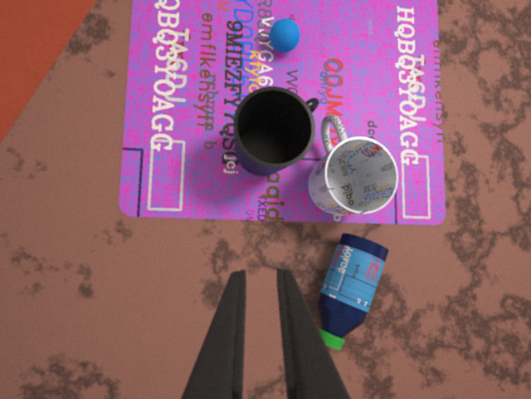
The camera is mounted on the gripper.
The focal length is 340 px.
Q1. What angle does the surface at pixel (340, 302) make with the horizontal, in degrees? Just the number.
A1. 29

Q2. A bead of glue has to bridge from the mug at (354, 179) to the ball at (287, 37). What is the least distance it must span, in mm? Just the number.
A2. 105

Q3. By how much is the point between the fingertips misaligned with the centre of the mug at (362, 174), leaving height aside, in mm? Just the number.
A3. 168

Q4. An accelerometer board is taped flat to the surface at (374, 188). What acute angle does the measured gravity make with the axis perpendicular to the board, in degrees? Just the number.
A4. 86

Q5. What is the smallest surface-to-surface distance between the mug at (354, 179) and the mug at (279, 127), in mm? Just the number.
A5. 14

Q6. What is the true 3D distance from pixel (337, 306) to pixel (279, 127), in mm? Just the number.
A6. 225

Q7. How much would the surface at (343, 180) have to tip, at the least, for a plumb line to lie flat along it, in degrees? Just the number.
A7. 90

